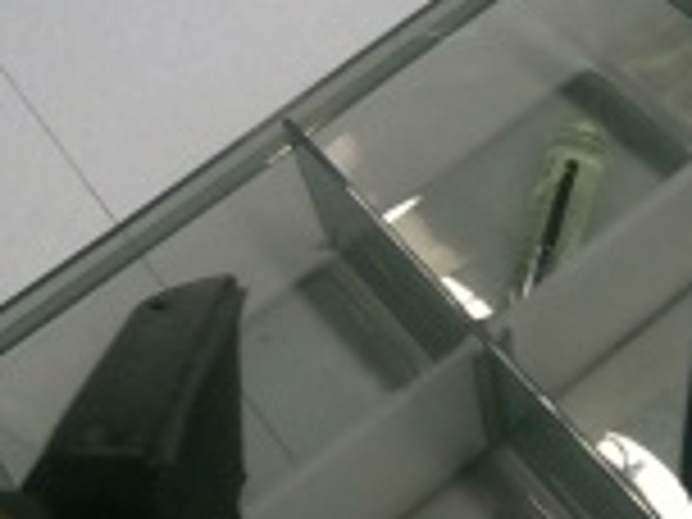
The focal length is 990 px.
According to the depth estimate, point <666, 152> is 0.184 m from the camera.
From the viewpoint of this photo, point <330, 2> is 0.217 m away.
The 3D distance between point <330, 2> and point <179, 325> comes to 0.140 m.
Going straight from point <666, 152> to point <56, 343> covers 0.114 m.
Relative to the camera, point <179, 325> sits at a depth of 0.092 m.
